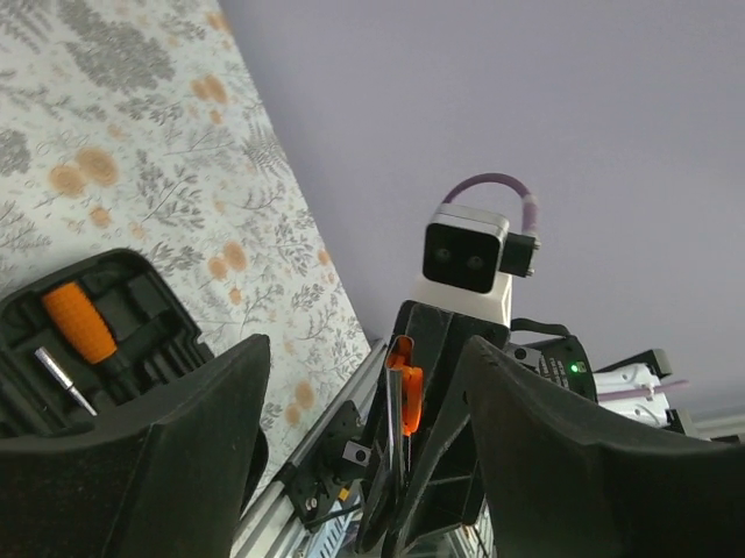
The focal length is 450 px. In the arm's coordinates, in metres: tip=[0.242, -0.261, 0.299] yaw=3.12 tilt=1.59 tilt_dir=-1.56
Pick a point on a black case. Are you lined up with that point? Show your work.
Black case: at (148, 374)
Spot straight below the gripper: left of the image
Gap right in the image ~ 0.093 m
Gap up in the image ~ 0.114 m
Image right, in the arm's axes = (cos(yaw), sin(yaw)) = (cos(3.12), sin(3.12)) = (-1.000, 0.022)
Image up, in the arm's axes = (-sin(yaw), cos(yaw)) = (-0.022, -1.000)
Move = gap right * image right + gap up * image up = 0.093 * (-1.000, 0.022) + 0.114 * (-0.022, -1.000) = (-0.096, -0.112) m
Goal = tip + move = (0.242, -0.261) + (-0.096, -0.112) = (0.146, -0.373) m
Length of the move = sqrt((-0.096)**2 + (-0.112)**2) = 0.148 m
Lined up (within 0.02 m)? 0.148 >= 0.02, so no
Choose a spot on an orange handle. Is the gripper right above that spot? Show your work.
Orange handle: at (71, 308)
Spot straight below the gripper: left of the image
Gap right in the image ~ 0.009 m
Gap up in the image ~ 0.123 m
Image right, in the arm's axes = (cos(yaw), sin(yaw)) = (cos(3.12), sin(3.12)) = (-1.000, 0.022)
Image up, in the arm's axes = (-sin(yaw), cos(yaw)) = (-0.022, -1.000)
Move = gap right * image right + gap up * image up = 0.009 * (-1.000, 0.022) + 0.123 * (-0.022, -1.000) = (-0.012, -0.123) m
Goal = tip + move = (0.242, -0.261) + (-0.012, -0.123) = (0.230, -0.384) m
Length of the move = sqrt((-0.012)**2 + (-0.123)**2) = 0.124 m
Lined up (within 0.02 m)? 0.124 >= 0.02, so no
